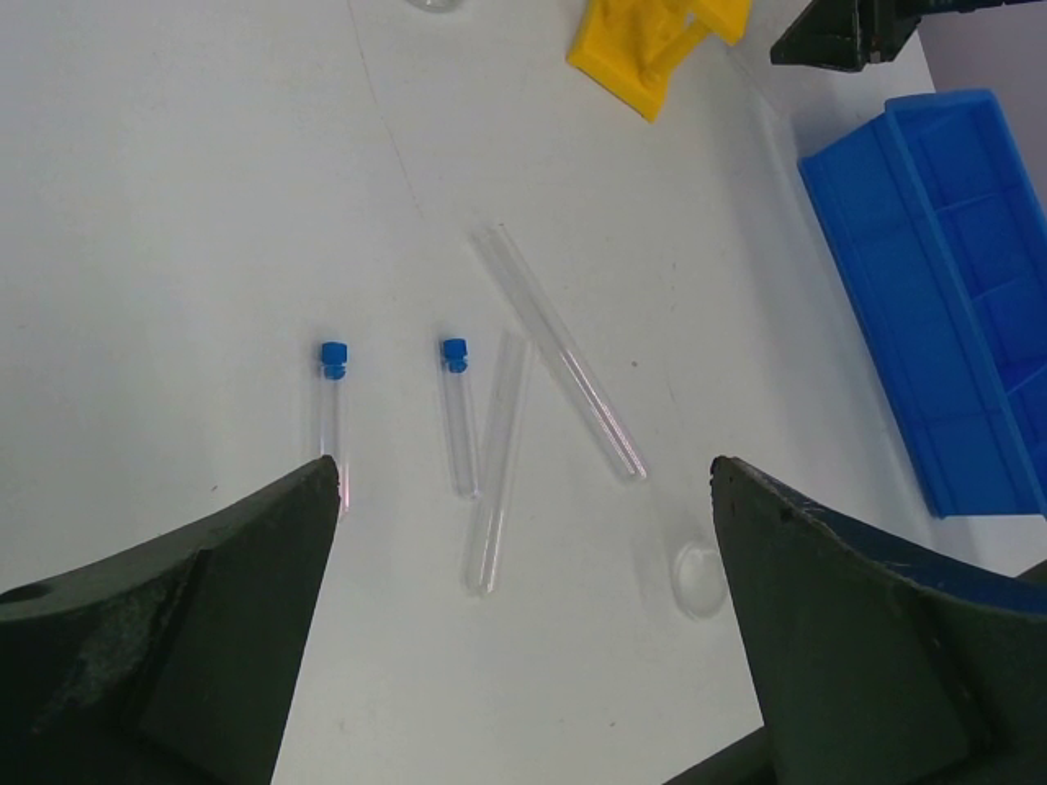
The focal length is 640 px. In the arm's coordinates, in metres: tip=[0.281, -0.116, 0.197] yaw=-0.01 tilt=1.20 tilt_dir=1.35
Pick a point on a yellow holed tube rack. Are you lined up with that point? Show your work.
Yellow holed tube rack: at (630, 44)
Where the gripper would land, going straight down: (343, 523)
Offset right in the picture ~ 0.172 m
Offset up in the picture ~ 0.339 m
Picture right, in the arm's axes = (cos(yaw), sin(yaw)) = (cos(-0.01), sin(-0.01)) = (1.000, -0.010)
Picture up, in the arm's axes = (-sin(yaw), cos(yaw)) = (0.010, 1.000)
Move = offset right * picture right + offset up * picture up = 0.172 * (1.000, -0.010) + 0.339 * (0.010, 1.000) = (0.175, 0.337) m
New position = tip + move = (0.281, -0.116) + (0.175, 0.337) = (0.456, 0.221) m
Length of the move = sqrt(0.175**2 + 0.337**2) = 0.380 m
Lined up (within 0.02 m)? 0.380 >= 0.02, so no
